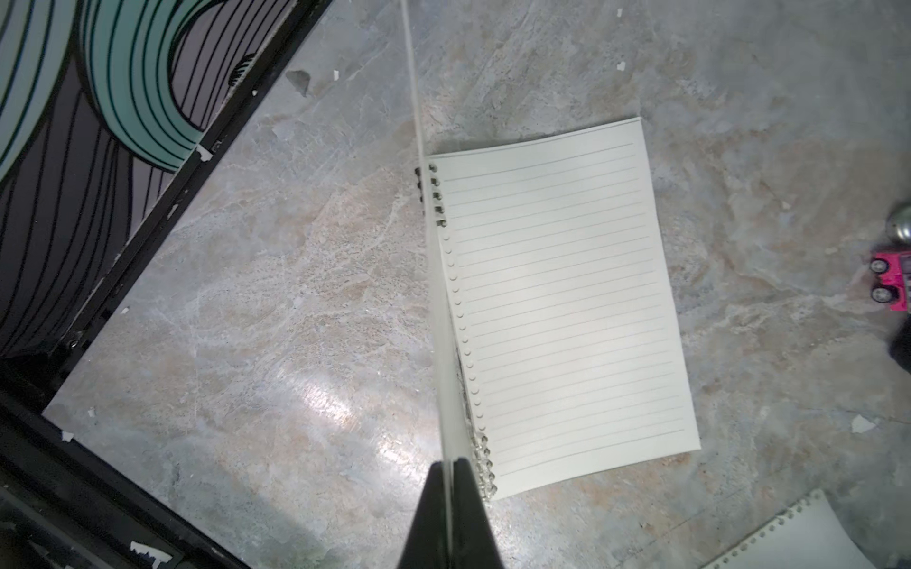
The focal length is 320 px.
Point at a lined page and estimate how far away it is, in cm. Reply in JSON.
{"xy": [561, 301], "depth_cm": 26.6}
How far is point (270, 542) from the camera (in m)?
0.26
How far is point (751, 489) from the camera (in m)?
0.27
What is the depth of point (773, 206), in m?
0.27
